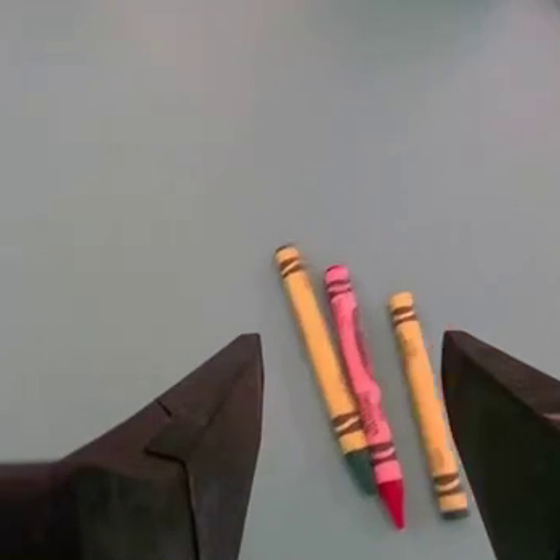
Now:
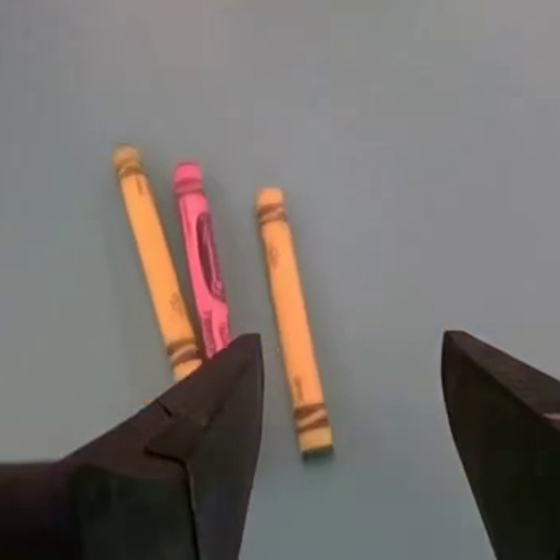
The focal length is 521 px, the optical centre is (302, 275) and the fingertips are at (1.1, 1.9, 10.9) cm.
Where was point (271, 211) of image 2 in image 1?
[405, 311]
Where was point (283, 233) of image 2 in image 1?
[415, 331]
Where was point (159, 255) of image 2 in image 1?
[322, 342]
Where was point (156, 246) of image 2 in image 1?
[319, 333]
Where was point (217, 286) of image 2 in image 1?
[370, 370]
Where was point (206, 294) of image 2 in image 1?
[364, 377]
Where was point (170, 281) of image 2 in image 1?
[334, 364]
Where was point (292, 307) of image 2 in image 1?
[428, 392]
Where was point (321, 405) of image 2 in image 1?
[456, 475]
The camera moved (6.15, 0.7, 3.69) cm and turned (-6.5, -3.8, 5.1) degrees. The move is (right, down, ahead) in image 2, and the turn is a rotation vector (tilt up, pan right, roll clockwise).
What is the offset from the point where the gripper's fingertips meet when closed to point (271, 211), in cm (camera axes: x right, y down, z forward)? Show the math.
Match in image 1: (405, 311)
Lens distortion: small
Without the rotation = (405, 311) rotated by (6.5, 3.8, -5.1) degrees = (442, 241)
Shift in x = 442 - 271 = 171 px
Pixels from centre = 442 - 302 = 140 px
Depth = (focal length * move right - pixels from centre * move ahead) / shift = (521 * 6.15 - 140 * 3.69) / 171 = (3204.15 - 516.6) / 171 = 2687.55 / 171 = 15.7 cm
Right of the camera = (x - centre x) * depth / focal length = (271 - 302) * 15.7 / 521 = -0.9 cm
Down from the camera = (y - centre y) * depth / focal length = (211 - 275) * 15.7 / 521 = -1.9 cm
From the fingertips = (right, down, depth) - fingertips = (-0.9, -1.9, 15.7) - (1.1, 1.9, 10.9) = (-2.0, -3.8, 4.8) cm
Would closing now pinch that exact spot? no
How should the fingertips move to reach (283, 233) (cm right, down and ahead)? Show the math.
Match in image 1: (415, 331)
Lens distortion: small
Without the rotation = (415, 331) rotated by (6.5, 3.8, -5.1) degrees = (453, 260)
Shift in x = 453 - 283 = 170 px
Pixels from centre = 453 - 302 = 151 px
Depth = (focal length * move right - pixels from centre * move ahead) / shift = (521 * 6.15 - 151 * 3.69) / 170 = (3204.15 - 557.19) / 170 = 2646.96 / 170 = 15.6 cm
Right of the camera = (x - centre x) * depth / focal length = (283 - 302) * 15.6 / 521 = -0.6 cm
Down from the camera = (y - centre y) * depth / focal length = (233 - 275) * 15.6 / 521 = -1.3 cm
From the fingertips = (right, down, depth) - fingertips = (-0.6, -1.3, 15.6) - (1.1, 1.9, 10.9) = (-1.7, -3.2, 4.7) cm
Would closing now pinch that exact spot? no
